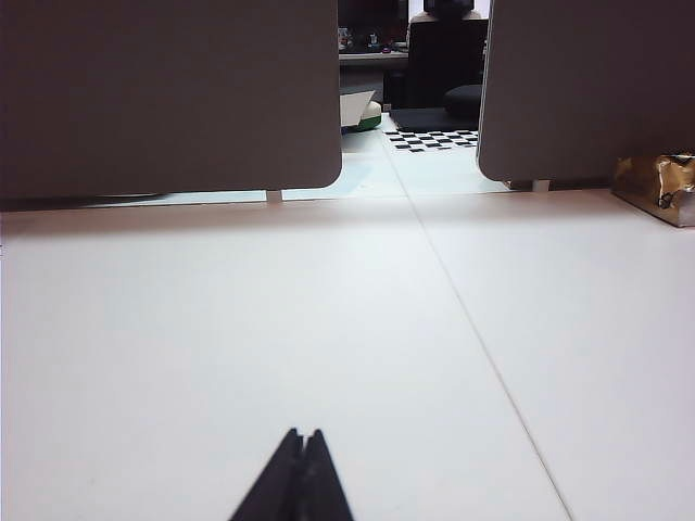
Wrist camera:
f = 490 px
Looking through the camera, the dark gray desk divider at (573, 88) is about 67.8cm away.
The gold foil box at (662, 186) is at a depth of 63.5cm.
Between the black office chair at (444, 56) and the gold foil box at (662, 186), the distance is 241.2cm.
